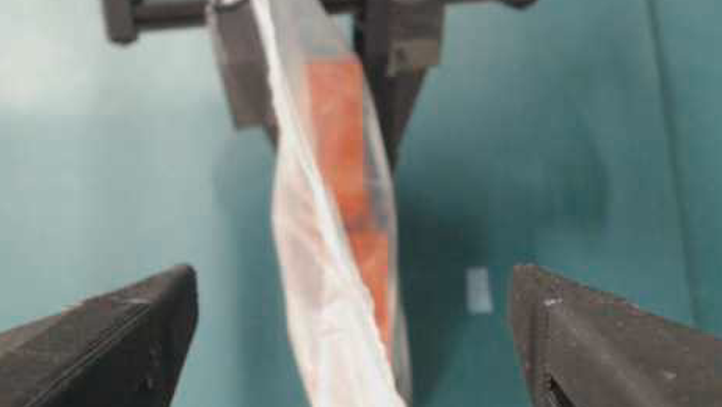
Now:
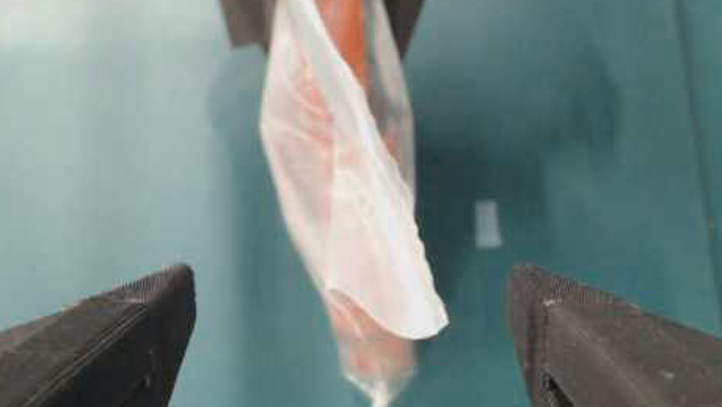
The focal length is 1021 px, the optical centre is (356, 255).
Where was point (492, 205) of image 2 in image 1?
[482, 271]
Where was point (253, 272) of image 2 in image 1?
[253, 337]
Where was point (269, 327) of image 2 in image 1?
[267, 391]
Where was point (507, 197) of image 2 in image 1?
[499, 265]
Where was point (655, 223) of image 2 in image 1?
[641, 293]
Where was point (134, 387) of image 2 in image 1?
on the gripper
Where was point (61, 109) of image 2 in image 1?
[69, 175]
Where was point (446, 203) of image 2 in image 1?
[440, 271]
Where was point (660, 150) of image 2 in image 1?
[646, 221]
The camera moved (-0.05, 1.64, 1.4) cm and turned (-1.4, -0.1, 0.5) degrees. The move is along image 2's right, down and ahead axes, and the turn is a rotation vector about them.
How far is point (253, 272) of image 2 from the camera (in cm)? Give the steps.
Match in image 1: (253, 337)
Lens distortion: small
Without the rotation = (253, 337) rotated by (1.4, 0.1, -0.5) degrees = (256, 313)
Shift in y = 313 - 272 = 41 px
Pixels from centre = 313 - 255 = 58 px
Depth = (focal length * move down - pixels from centre * move ahead) / shift = (1021 * 1.64 - 58 * 1.4) / 41 = (1674.44 - 81.2) / 41 = 1593.24 / 41 = 38.9 cm
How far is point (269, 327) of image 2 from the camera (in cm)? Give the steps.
Match in image 1: (267, 391)
Lens distortion: small
Without the rotation = (267, 391) rotated by (1.4, 0.1, -0.5) degrees = (270, 366)
Shift in y = 366 - 327 = 39 px
Pixels from centre = 366 - 255 = 111 px
Depth = (focal length * move down - pixels from centre * move ahead) / shift = (1021 * 1.64 - 111 * 1.4) / 39 = (1674.44 - 155.4) / 39 = 1519.04 / 39 = 38.9 cm
